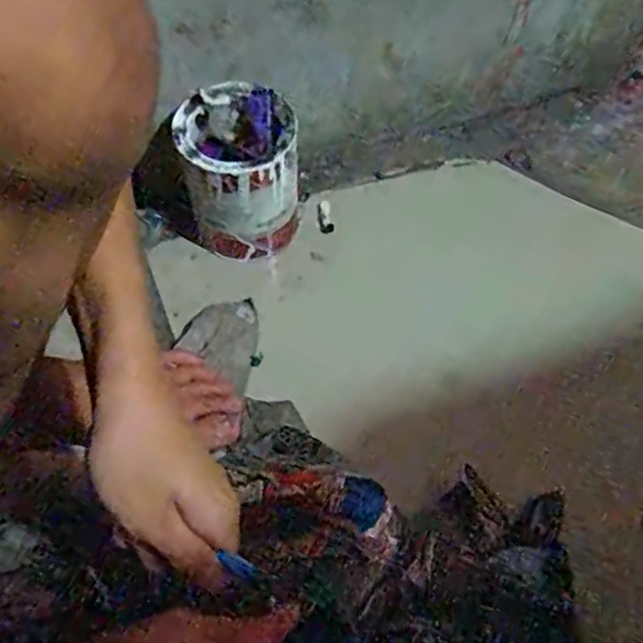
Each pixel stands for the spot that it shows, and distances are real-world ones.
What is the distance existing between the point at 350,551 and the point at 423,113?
47.7 cm

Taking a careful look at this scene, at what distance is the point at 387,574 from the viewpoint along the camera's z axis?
0.491 m

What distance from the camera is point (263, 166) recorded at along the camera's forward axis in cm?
55.5

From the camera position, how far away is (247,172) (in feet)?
1.823

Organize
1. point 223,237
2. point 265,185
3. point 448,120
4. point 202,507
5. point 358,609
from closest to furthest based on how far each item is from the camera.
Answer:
point 202,507, point 358,609, point 265,185, point 223,237, point 448,120

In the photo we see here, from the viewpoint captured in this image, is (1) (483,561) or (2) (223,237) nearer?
(1) (483,561)

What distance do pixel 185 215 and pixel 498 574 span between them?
418mm

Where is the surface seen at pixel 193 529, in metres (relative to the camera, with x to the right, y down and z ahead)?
(-0.066, 0.108, 0.336)

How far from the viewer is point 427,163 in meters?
0.762

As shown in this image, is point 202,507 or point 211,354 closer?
point 202,507

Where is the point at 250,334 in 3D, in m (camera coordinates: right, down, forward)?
(-0.067, 0.012, 0.619)

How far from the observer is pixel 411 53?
665 mm

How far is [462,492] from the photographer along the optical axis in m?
0.526

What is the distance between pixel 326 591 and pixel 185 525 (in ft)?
0.656

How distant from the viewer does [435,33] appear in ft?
2.159

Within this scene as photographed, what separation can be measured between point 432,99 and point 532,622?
52.5 cm

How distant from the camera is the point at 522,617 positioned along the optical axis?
468 millimetres

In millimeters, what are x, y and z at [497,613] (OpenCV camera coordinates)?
(128, 212, 472)

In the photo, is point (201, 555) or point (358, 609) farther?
point (358, 609)

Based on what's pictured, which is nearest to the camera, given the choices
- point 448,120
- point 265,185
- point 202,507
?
point 202,507

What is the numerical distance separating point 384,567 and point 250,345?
0.768 feet

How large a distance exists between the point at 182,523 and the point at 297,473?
0.193 m

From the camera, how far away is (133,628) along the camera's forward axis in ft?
1.477
